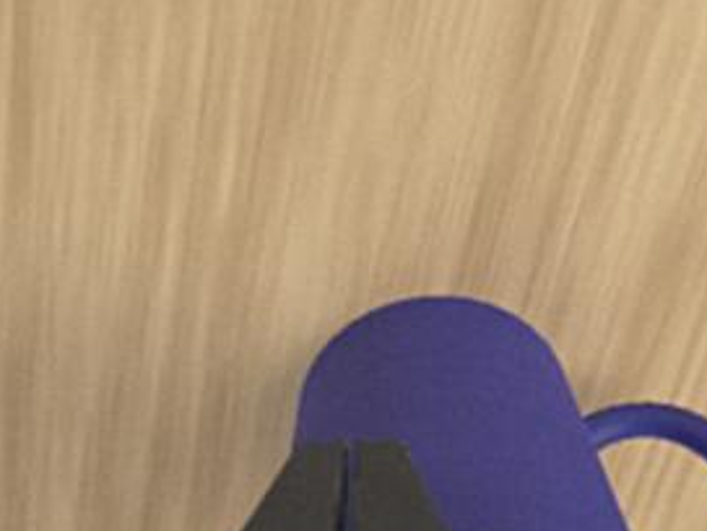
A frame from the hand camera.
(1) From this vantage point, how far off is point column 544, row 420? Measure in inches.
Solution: 7.0 inches
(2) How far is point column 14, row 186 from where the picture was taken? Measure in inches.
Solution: 8.3 inches
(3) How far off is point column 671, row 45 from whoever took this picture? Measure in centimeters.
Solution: 18.6 centimeters
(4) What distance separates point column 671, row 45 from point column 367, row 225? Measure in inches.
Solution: 3.8 inches
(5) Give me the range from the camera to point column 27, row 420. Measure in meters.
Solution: 0.245 meters
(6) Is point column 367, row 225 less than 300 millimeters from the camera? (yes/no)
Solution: Yes
